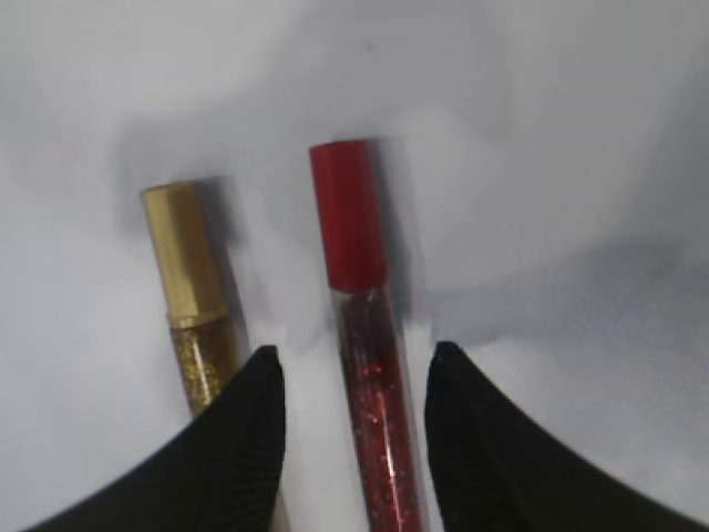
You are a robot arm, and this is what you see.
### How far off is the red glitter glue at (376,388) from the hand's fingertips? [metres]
0.010 m

